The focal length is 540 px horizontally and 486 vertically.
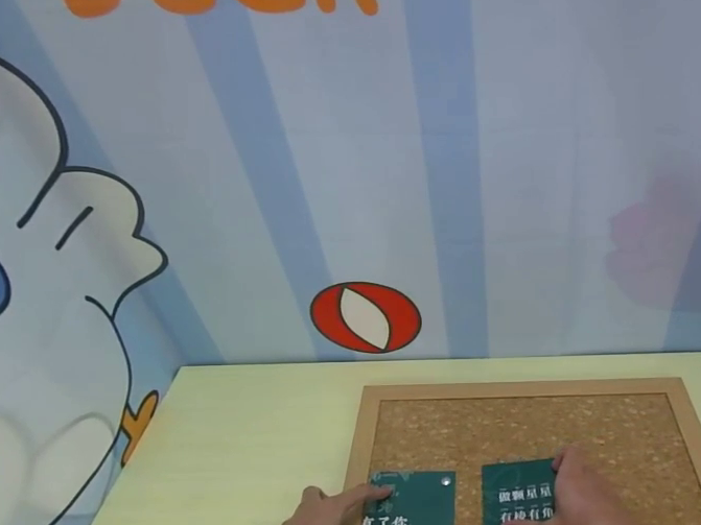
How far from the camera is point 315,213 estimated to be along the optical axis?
1.997ft

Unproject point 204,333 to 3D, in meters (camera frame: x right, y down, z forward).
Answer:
(-0.189, 0.106, 0.763)

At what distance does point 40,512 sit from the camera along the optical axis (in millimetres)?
557

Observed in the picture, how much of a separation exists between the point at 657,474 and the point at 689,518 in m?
0.054

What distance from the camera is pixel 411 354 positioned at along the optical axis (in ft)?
2.421

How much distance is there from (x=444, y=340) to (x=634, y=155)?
34.8cm

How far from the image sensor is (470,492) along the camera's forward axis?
0.540 m

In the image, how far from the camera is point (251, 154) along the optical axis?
0.573m

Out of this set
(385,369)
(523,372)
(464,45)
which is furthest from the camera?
(385,369)

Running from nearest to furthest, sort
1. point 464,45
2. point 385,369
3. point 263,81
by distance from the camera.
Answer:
point 464,45, point 263,81, point 385,369

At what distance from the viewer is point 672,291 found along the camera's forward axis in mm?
591

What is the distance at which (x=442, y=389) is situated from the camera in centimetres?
66.3

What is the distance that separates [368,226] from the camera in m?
0.607

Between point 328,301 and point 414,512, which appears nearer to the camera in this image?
point 414,512

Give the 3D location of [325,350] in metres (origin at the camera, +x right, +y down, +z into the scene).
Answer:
(-0.034, 0.136, 0.766)

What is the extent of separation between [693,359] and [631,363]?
3.36 inches

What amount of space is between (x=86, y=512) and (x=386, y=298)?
1.331 feet

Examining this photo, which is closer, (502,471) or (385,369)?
(502,471)

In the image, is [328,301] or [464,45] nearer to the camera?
[464,45]

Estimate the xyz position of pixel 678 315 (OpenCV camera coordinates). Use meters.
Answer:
(0.408, 0.072, 0.613)

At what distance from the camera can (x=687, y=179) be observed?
0.497 metres

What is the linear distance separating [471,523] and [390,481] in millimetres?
101

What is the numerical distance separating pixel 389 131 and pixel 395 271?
0.620 feet
